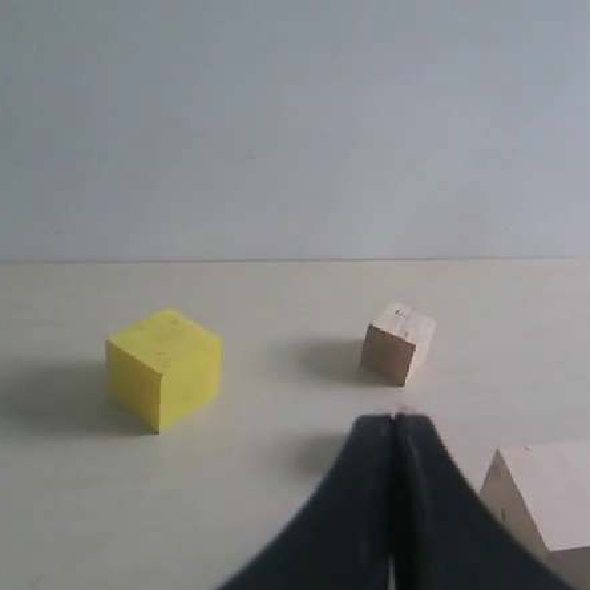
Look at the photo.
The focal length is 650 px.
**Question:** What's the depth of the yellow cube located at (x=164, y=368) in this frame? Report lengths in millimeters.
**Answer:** 474 millimeters

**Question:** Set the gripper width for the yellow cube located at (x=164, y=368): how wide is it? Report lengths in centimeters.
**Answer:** 9.4 centimeters

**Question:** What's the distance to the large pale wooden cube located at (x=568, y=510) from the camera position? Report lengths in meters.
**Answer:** 0.413 meters

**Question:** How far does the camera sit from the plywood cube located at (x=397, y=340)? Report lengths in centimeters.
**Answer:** 58.2 centimeters

